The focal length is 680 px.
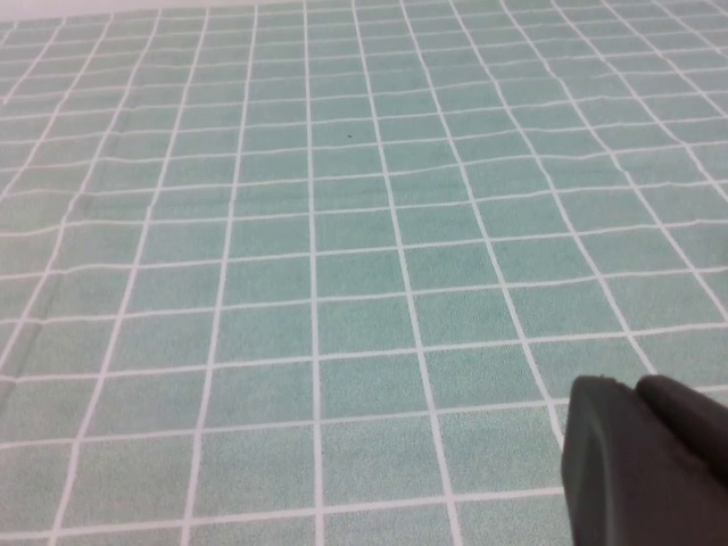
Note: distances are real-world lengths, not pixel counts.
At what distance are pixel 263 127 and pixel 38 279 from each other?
197 millimetres

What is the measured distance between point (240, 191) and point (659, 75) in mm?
334

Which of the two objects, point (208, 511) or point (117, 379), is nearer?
point (208, 511)

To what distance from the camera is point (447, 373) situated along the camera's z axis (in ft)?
1.001

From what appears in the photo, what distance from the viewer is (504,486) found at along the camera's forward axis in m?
0.260

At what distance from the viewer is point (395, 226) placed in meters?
0.395

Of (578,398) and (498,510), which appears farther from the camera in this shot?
(498,510)

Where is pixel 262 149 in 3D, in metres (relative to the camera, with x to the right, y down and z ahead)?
(-0.067, -0.092, 0.474)

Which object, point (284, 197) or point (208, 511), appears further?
point (284, 197)

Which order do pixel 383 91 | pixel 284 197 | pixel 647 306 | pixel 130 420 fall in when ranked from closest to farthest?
pixel 130 420 → pixel 647 306 → pixel 284 197 → pixel 383 91

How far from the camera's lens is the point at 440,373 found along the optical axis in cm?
30.5

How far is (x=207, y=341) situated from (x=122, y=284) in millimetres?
70

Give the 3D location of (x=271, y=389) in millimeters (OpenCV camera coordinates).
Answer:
(-39, 47, 304)

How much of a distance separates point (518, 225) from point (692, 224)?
0.306 feet

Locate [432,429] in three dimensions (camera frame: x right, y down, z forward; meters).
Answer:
(0.030, 0.060, 0.282)

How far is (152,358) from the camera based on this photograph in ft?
1.059

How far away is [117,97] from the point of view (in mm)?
555

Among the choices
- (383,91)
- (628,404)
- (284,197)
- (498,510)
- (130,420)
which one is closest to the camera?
(628,404)

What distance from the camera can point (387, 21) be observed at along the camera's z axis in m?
0.655

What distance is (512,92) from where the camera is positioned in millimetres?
522

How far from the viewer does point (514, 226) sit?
0.388 metres

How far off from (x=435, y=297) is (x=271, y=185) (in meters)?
0.149

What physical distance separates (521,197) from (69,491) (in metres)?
0.286
